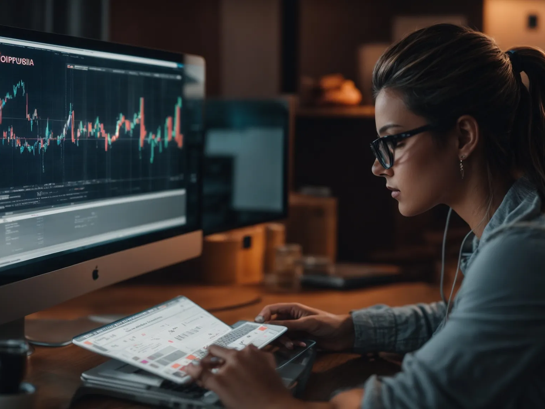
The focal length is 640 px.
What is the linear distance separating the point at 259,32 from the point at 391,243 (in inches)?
42.9

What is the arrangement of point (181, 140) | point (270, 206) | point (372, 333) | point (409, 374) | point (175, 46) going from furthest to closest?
point (175, 46)
point (270, 206)
point (181, 140)
point (372, 333)
point (409, 374)

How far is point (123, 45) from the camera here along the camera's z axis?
1.17 metres

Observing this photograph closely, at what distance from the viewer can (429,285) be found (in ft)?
5.87

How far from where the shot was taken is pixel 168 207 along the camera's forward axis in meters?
1.35

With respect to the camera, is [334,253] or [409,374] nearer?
[409,374]

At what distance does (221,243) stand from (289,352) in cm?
66

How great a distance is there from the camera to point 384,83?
1.04m

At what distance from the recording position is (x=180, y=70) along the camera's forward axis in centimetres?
136

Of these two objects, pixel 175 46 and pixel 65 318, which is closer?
pixel 65 318

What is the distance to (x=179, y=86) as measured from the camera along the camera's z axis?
4.47 ft

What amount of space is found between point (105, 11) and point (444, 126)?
4.42 feet

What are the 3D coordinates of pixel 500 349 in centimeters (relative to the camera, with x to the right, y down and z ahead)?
(26, 17, 74)

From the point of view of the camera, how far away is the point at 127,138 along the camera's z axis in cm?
121

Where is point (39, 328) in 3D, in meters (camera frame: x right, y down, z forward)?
(-0.45, 0.24, 1.22)

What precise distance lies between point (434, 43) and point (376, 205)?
1.90 metres

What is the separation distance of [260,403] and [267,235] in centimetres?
112

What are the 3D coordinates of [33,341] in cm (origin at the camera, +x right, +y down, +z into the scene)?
(-43, 25, 114)

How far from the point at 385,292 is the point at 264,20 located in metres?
1.47

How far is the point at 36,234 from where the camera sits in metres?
0.99

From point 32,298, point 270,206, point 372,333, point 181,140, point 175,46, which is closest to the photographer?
point 32,298

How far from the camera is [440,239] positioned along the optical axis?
2797 mm

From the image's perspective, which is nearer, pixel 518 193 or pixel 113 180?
pixel 518 193
